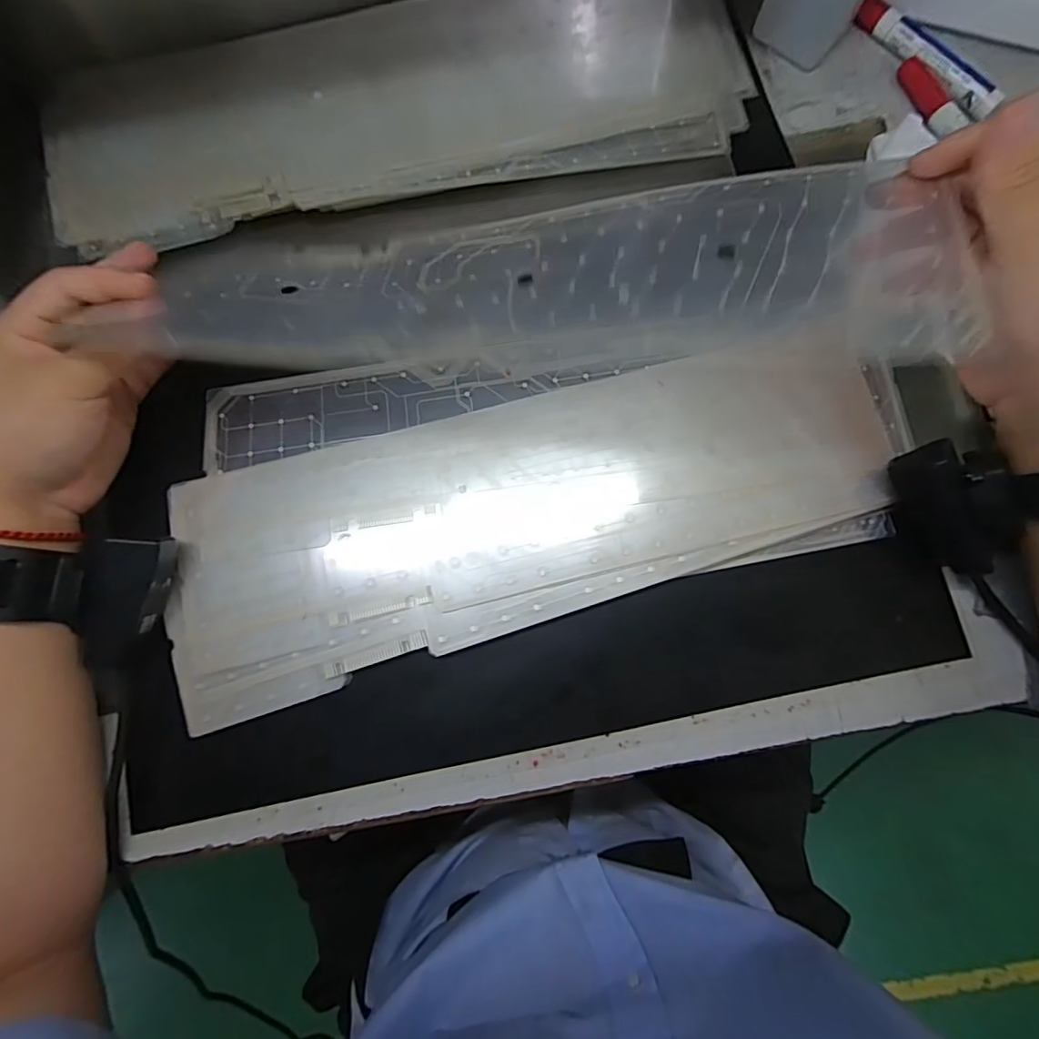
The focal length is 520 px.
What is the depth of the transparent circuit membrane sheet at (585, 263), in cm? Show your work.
Edges: (72, 318), (983, 293)
Actual size ≈ 44.8 cm
Size in the image = √((983 - 72)² + (318 - 293)²) = 911 px
Depth = focal length · actual size / size in the image = 520 · 44.8 / 911 = 25.6 cm
